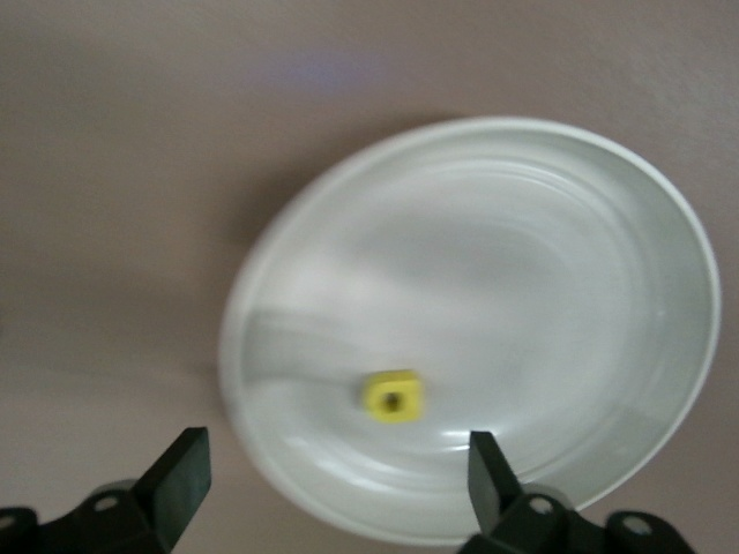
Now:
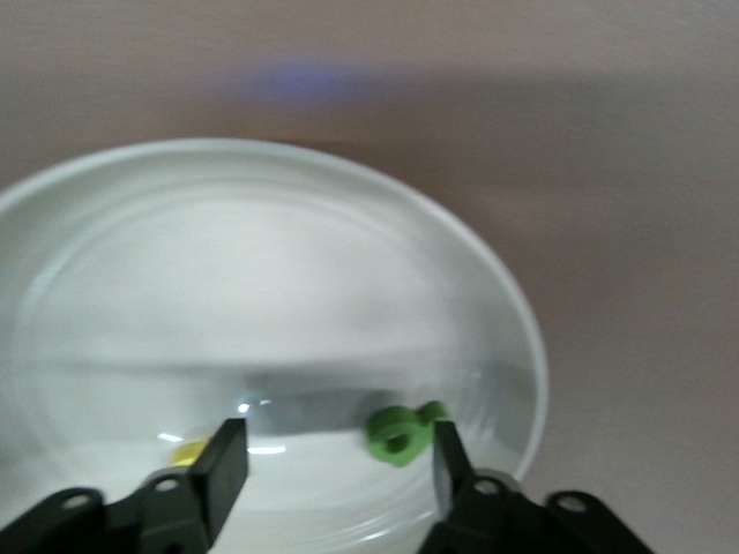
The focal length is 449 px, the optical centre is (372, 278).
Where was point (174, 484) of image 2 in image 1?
on the gripper
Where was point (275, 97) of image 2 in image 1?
[580, 113]
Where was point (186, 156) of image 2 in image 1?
[536, 134]
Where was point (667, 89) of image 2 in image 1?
out of view
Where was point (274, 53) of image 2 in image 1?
[595, 82]
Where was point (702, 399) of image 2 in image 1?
out of view
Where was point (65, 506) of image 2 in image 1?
on the gripper
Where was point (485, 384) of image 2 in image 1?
[634, 377]
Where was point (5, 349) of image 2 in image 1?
[307, 243]
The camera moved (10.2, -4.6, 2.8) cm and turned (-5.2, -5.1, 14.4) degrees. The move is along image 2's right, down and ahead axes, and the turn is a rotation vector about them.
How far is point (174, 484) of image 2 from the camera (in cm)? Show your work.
Same point in image 1: it moves with the camera, so can't triangulate
Depth ~ 11.2 cm
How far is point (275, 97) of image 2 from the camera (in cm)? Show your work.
Same point in image 1: (580, 113)
Lens distortion: small
Without the rotation = (580, 113) rotated by (5.2, 5.1, -14.4) degrees = (583, 0)
Disparity in x = 583 - 275 = 308 px
Pixels from centre = 583 - 372 = 211 px
Depth = (focal length * move right - pixels from centre * move ahead) / disparity = (449 * 10.2 - 211 * 2.8) / 308 = (4579.8 - 590.8) / 308 = 3989 / 308 = 13.0 cm
